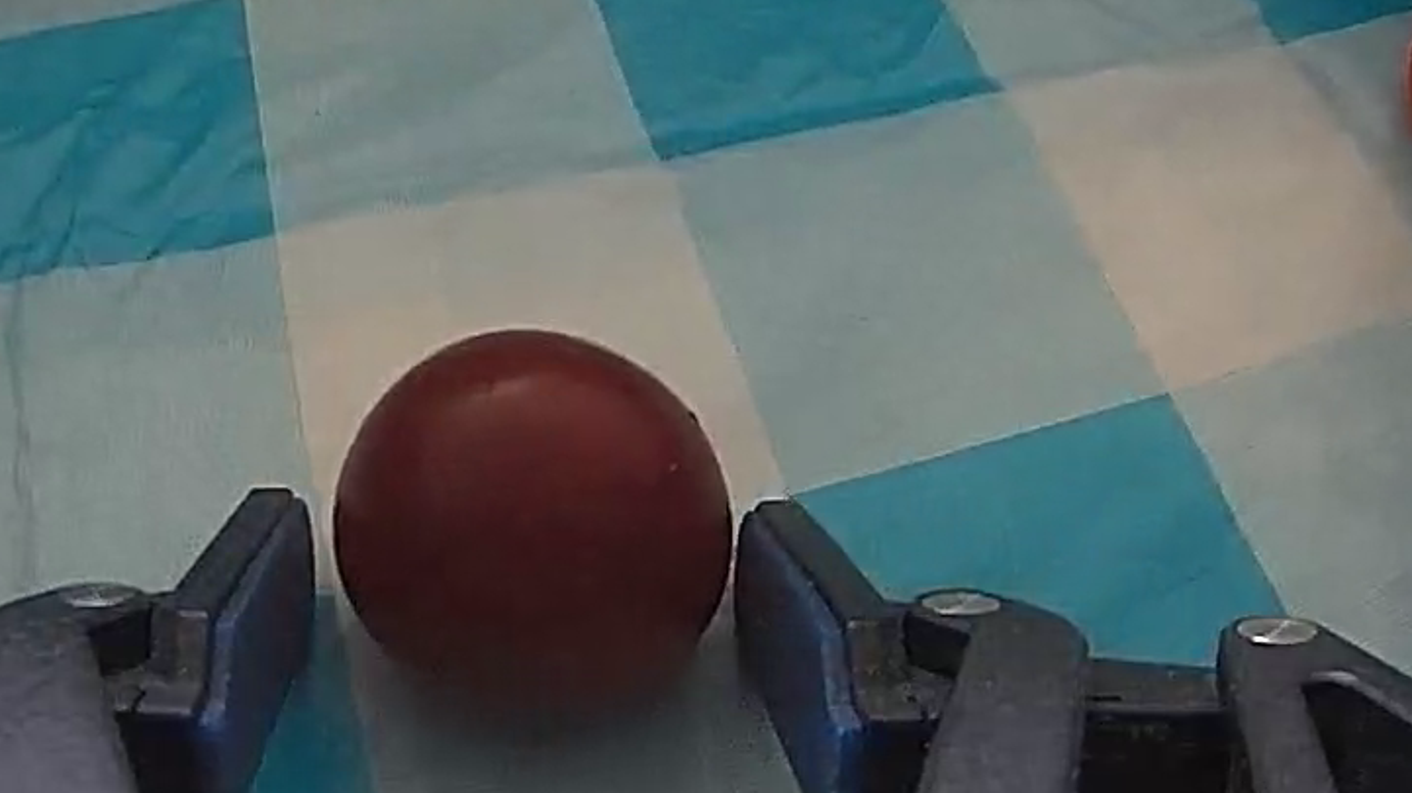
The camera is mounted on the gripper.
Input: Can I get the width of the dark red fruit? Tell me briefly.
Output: 3.7 centimetres, roughly.
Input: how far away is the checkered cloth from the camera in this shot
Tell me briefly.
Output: It's about 22.2 centimetres away.
